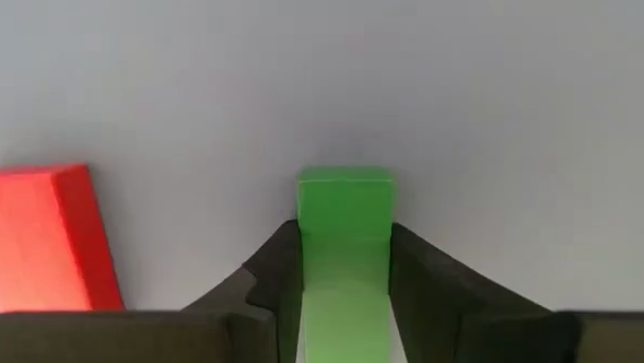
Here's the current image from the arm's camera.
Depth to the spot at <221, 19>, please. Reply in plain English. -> Along the camera's viewing axis, the spot at <221, 19> is 0.10 meters out.
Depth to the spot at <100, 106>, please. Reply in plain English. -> Along the camera's viewing axis, the spot at <100, 106> is 0.11 meters out.
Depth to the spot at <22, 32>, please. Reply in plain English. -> Along the camera's viewing axis, the spot at <22, 32> is 0.10 meters out.
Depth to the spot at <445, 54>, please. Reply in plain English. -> Along the camera's viewing axis, the spot at <445, 54> is 0.10 meters out.
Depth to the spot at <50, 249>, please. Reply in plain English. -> Along the camera's viewing axis, the spot at <50, 249> is 0.10 meters out.
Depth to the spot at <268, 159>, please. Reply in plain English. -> Along the camera's viewing axis, the spot at <268, 159> is 0.11 meters out.
